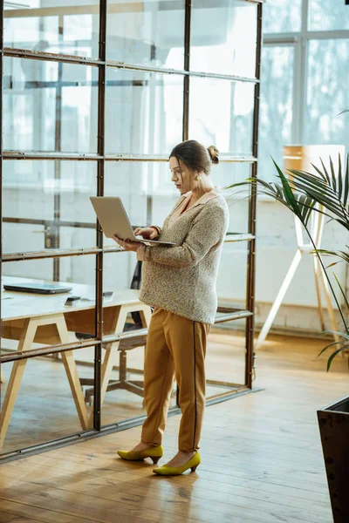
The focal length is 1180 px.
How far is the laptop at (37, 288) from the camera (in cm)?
525.1
